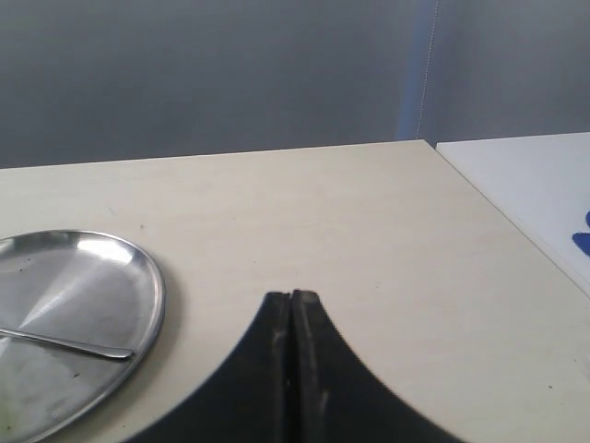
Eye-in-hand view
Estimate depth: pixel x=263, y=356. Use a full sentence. Pixel x=263, y=356 lies at roughly 8.3 centimeters from the camera.
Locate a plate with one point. x=112, y=278
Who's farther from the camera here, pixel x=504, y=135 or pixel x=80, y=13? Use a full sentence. Out of pixel x=504, y=135 and pixel x=80, y=13, the one further from the camera is pixel x=504, y=135.
